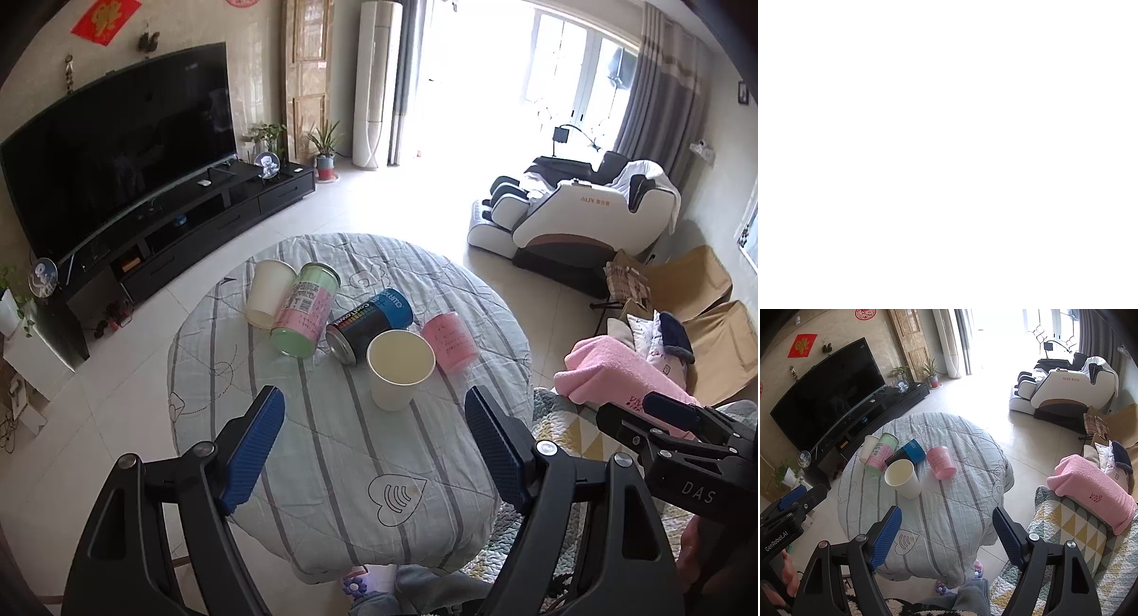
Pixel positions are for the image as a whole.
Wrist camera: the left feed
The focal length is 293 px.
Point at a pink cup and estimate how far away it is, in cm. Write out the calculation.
Position in the image: (450, 342)
Edges: (435, 315), (464, 367)
Size in pixels = sqrt((464 - 435)**2 + (367 - 315)**2) = 60 px
Actual size ~ 7.9 cm
Depth = focal length * actual size / size in pixels = 293 * 7.9 / 60 = 38.6 cm
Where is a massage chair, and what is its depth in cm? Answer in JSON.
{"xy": [583, 223], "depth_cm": 129.6}
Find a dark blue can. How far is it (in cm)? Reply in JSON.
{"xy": [369, 322], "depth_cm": 37.4}
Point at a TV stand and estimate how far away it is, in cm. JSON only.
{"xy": [190, 227], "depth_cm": 141.4}
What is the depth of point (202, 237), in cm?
149.5
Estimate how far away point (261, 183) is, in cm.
177.3
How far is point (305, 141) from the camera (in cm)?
212.8
